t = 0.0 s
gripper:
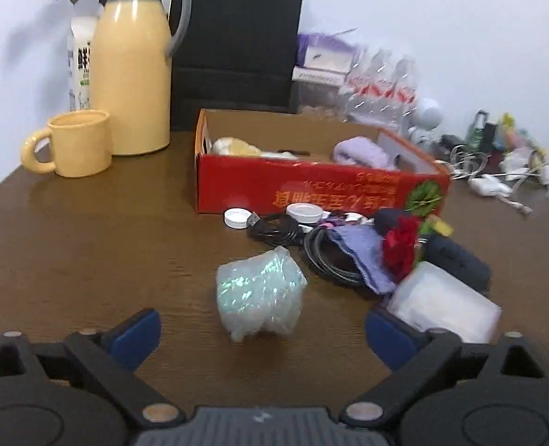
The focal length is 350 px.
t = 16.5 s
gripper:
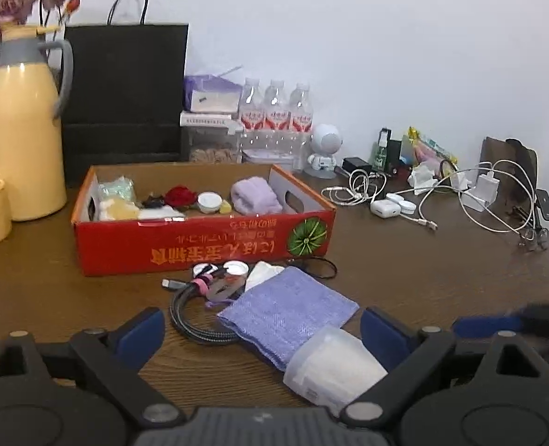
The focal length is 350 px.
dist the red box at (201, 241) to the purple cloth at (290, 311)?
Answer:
The vector from the red box at (201, 241) to the purple cloth at (290, 311) has a length of 13.3 cm.
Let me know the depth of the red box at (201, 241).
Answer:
From where the picture was taken, the red box at (201, 241) is about 39.4 cm away.
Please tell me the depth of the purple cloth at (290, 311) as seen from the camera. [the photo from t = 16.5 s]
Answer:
Measured from the camera, the purple cloth at (290, 311) is 33.4 cm away.
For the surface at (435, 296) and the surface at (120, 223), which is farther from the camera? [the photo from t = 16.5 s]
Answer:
Checking the surface at (435, 296) against the surface at (120, 223), the farther from the camera turns out to be the surface at (435, 296).
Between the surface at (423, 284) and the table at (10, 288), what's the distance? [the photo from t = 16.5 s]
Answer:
The straight-line distance between the surface at (423, 284) and the table at (10, 288) is 52.7 cm.
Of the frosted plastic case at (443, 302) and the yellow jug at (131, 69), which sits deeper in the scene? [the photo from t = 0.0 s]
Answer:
In terms of distance to the camera, between the frosted plastic case at (443, 302) and the yellow jug at (131, 69) the larger belongs to the yellow jug.
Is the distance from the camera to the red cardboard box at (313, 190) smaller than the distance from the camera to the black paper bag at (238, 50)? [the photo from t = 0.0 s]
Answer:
yep
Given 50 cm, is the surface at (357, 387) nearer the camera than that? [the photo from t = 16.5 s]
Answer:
yep
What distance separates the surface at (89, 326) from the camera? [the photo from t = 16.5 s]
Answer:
The surface at (89, 326) lies at roughly 29.0 cm from the camera.
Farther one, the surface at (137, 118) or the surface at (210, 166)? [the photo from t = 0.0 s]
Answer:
As for the surface at (137, 118) and the surface at (210, 166), the farther away is the surface at (137, 118).
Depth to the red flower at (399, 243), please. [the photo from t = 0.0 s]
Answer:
The distance from the camera to the red flower at (399, 243) comes out to 27.7 cm.
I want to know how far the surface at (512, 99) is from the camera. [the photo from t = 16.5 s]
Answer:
Relative to the camera, the surface at (512, 99) sits at a depth of 107.8 cm.
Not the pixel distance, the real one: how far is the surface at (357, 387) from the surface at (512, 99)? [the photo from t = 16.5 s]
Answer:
The vector from the surface at (357, 387) to the surface at (512, 99) has a length of 136.5 cm.
